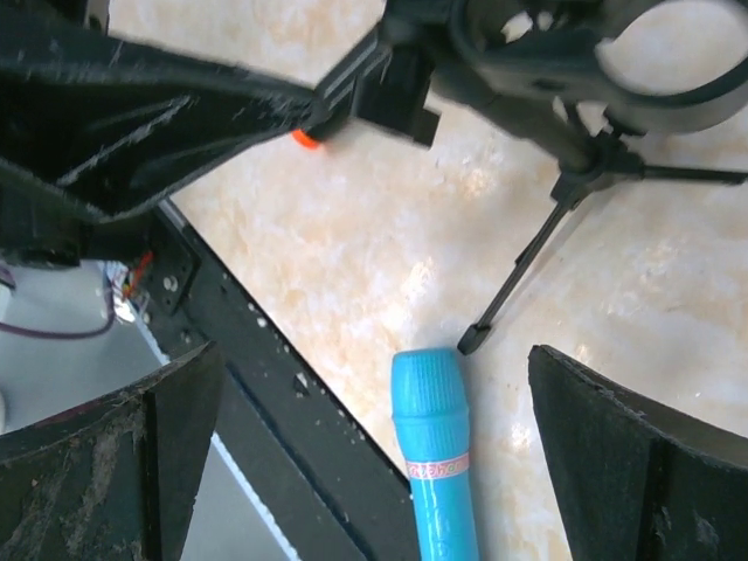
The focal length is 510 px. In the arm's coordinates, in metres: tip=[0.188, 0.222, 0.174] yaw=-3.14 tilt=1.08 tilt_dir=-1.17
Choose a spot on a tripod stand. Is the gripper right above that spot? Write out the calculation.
Tripod stand: pixel (438, 47)
Going straight down, the gripper lands at: (550, 341)
Gap right in the picture ~ 0.036 m, ignoring height (the point only appears left of the landing spot because of the viewpoint)
Gap up in the picture ~ 0.071 m
Picture right, in the arm's axes = (cos(yaw), sin(yaw)) = (cos(-3.14), sin(-3.14)) = (-1.000, -0.002)
Picture up, in the arm's axes = (-sin(yaw), cos(yaw)) = (0.002, -1.000)
Move = gap right * picture right + gap up * picture up = 0.036 * (-1.000, -0.002) + 0.071 * (0.002, -1.000) = (-0.036, -0.071) m
Goal = tip + move = (0.188, 0.222) + (-0.036, -0.071) = (0.152, 0.151) m
Length of the move = sqrt((-0.036)**2 + (-0.071)**2) = 0.080 m
Lined up (within 0.02 m)? 0.080 >= 0.02, so no
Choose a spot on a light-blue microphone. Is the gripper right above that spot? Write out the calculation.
Light-blue microphone: pixel (428, 386)
Going straight down, the gripper lands at: (550, 341)
Gap right in the picture ~ -0.056 m
Gap up in the picture ~ -0.025 m
Picture right, in the arm's axes = (cos(yaw), sin(yaw)) = (cos(-3.14), sin(-3.14)) = (-1.000, -0.002)
Picture up, in the arm's axes = (-sin(yaw), cos(yaw)) = (0.002, -1.000)
Move = gap right * picture right + gap up * picture up = -0.056 * (-1.000, -0.002) + (-0.025) * (0.002, -1.000) = (0.056, 0.025) m
Goal = tip + move = (0.188, 0.222) + (0.056, 0.025) = (0.244, 0.247) m
Length of the move = sqrt(0.056**2 + 0.025**2) = 0.061 m
Lined up (within 0.02 m)? 0.061 >= 0.02, so no
